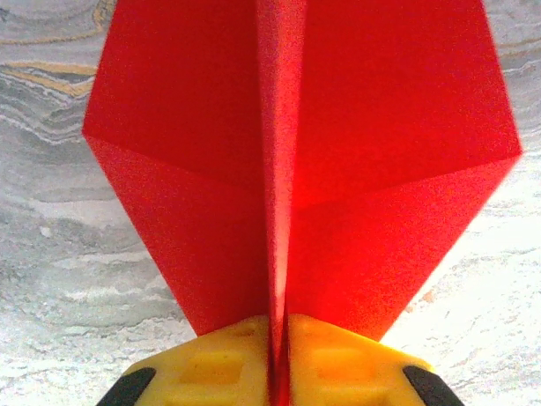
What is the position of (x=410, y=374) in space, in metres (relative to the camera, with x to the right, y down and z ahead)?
(0.025, 0.030, 0.060)

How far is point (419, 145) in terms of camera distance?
55 millimetres

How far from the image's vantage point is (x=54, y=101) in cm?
8.1

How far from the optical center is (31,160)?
84 mm

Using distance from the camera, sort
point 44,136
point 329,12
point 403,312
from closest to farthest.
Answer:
point 329,12 → point 44,136 → point 403,312

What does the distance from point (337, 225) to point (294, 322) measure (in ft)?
0.10

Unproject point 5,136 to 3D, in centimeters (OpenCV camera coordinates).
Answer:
(-6.2, -1.6, 8.1)

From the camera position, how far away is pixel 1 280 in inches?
3.57

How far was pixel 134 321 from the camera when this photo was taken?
0.329ft

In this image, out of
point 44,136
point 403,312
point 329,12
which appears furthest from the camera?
point 403,312

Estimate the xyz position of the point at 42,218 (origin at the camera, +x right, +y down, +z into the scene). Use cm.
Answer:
(-5.8, 0.4, 8.8)

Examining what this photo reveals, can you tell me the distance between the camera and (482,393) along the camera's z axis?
133mm

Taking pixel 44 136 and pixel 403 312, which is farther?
pixel 403 312

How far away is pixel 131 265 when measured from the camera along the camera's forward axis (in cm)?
9.5

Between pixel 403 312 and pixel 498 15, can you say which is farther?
pixel 403 312

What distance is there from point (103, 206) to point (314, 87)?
2.52 inches

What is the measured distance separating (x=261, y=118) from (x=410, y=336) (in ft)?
0.33

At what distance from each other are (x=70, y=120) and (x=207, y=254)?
0.160ft

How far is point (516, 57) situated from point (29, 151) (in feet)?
0.43

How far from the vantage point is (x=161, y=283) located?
98mm

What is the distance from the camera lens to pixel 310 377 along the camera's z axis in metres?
0.06

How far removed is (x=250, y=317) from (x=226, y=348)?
0.02m

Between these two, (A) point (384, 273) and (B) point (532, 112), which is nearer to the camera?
(A) point (384, 273)
